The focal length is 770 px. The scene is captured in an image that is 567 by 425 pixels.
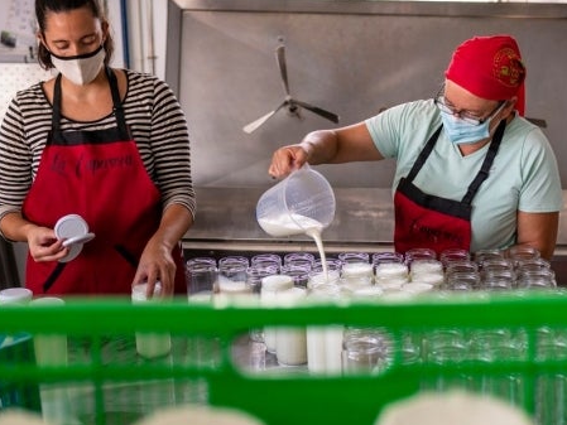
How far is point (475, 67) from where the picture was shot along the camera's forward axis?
190 cm

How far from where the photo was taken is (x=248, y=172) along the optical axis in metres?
3.81

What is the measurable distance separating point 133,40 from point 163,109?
2.09m

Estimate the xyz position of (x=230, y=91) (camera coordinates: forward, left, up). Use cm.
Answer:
(379, 26, 59)

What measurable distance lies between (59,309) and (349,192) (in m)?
3.00

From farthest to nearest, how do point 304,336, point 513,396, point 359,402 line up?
1. point 304,336
2. point 513,396
3. point 359,402

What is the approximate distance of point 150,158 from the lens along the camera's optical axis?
2.15 meters

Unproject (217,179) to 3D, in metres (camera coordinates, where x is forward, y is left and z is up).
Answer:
(3.82, 0.33, 0.16)

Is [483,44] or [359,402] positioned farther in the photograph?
[483,44]

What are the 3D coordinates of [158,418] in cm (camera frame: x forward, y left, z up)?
(61, 10, -17)

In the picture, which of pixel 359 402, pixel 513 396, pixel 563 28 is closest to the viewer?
pixel 359 402

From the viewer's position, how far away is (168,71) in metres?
3.77

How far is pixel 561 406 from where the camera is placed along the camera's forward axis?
3.92 feet

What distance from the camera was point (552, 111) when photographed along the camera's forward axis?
3.77 meters

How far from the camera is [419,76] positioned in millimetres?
3737

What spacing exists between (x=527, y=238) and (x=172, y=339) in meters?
1.17

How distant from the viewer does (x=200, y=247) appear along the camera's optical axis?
2827mm

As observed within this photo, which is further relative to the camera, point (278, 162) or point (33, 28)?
point (33, 28)

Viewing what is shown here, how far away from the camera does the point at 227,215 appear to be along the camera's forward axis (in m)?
3.24

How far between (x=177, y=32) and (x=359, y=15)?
883mm

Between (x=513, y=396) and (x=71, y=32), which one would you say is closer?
(x=513, y=396)

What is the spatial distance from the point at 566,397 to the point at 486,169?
97 cm

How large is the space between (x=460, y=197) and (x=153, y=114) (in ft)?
2.88
